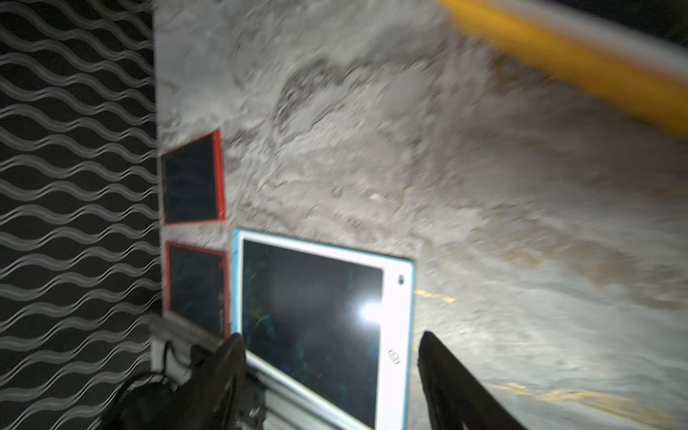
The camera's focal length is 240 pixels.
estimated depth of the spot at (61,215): 0.462 m
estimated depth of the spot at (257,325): 0.361 m
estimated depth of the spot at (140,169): 0.568 m
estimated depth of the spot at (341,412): 0.281 m
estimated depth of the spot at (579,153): 0.171 m
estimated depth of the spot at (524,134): 0.188 m
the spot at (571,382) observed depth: 0.176 m
